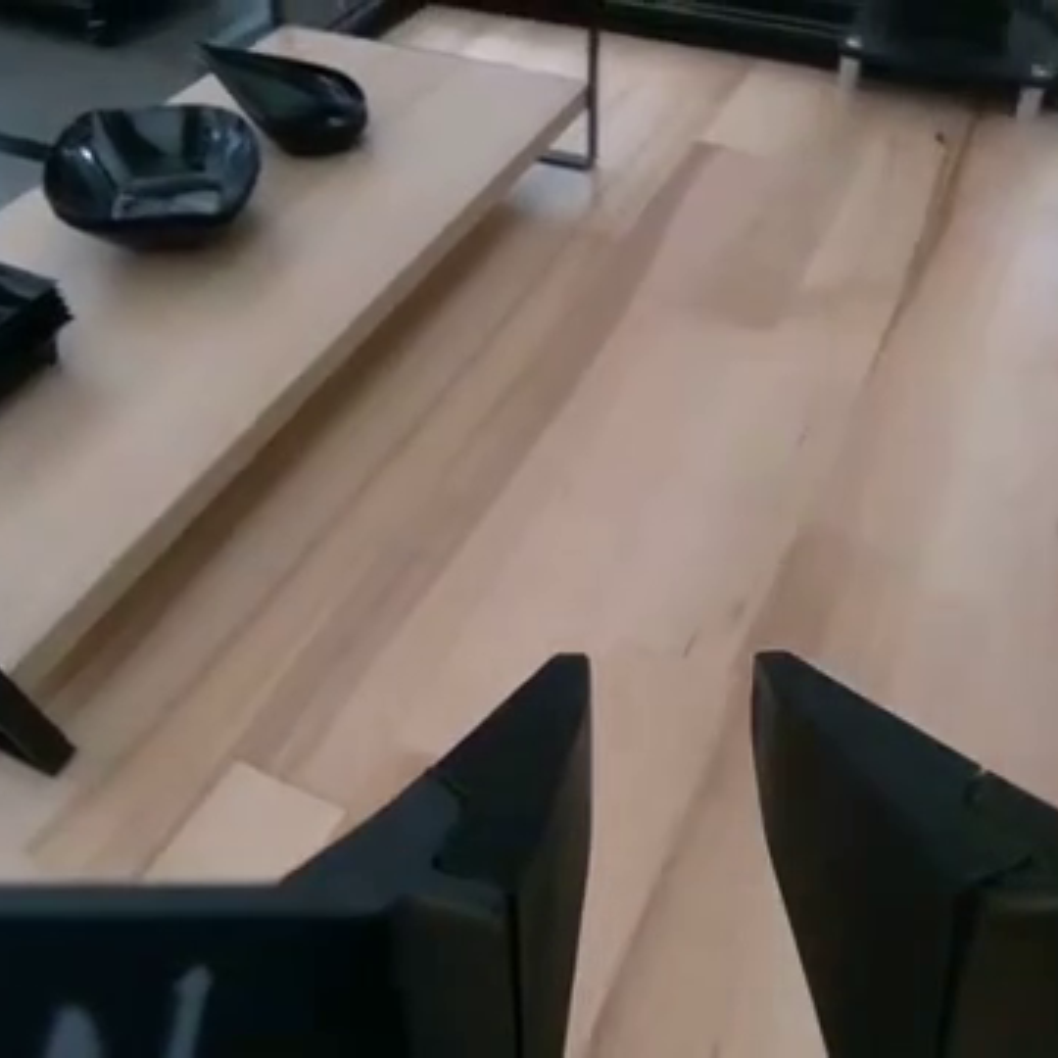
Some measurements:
required jaw opening for the rounded black dish seen at (151, 171):
3.4 inches
